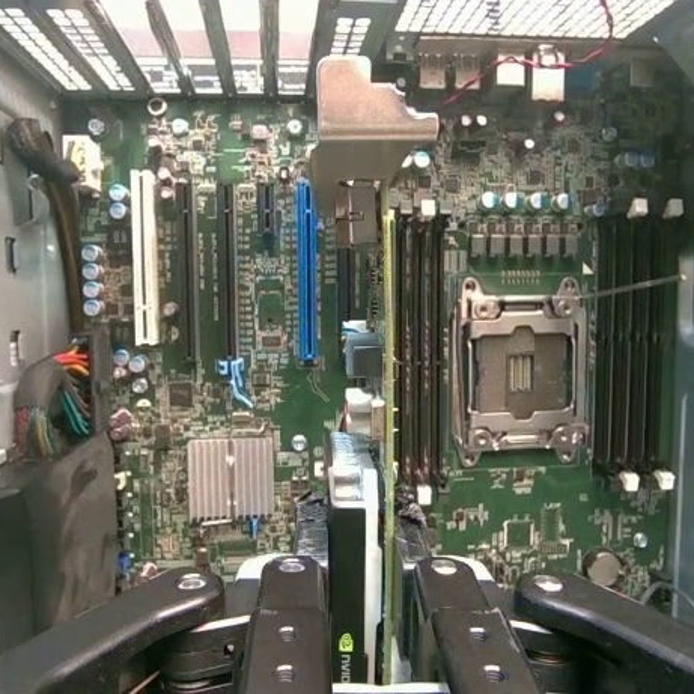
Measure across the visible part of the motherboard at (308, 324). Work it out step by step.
True span ~ 31.4 cm
Edges: (93, 320), (671, 331)
Apparent span = sqrt((671 - 93)**2 + (331 - 320)**2) = 578 px
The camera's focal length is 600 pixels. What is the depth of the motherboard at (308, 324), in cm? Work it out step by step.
Depth = focal length * true span / apparent span = 600 * 31.4 / 578 = 32.6 cm
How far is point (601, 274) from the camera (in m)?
0.324
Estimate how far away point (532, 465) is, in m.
0.330
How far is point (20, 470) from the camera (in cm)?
21.6
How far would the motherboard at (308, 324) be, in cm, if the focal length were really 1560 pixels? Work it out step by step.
Depth = focal length * true span / apparent span = 1560 * 31.4 / 578 = 84.7 cm
